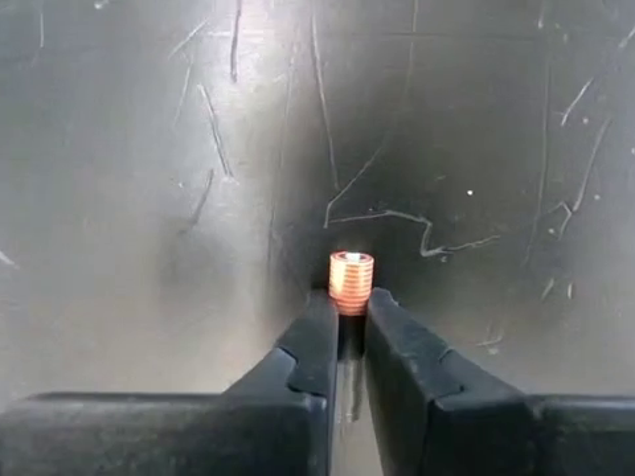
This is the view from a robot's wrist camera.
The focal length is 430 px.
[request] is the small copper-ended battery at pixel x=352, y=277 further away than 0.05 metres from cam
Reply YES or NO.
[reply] YES.
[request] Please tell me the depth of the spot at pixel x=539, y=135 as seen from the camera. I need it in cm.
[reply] 9.0 centimetres.
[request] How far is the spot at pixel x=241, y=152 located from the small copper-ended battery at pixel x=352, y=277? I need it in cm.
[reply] 3.7 centimetres.
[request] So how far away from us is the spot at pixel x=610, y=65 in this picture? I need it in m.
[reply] 0.085 metres.
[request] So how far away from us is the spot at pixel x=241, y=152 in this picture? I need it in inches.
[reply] 3.7 inches.
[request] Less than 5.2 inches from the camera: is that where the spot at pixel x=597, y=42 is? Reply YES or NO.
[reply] YES.
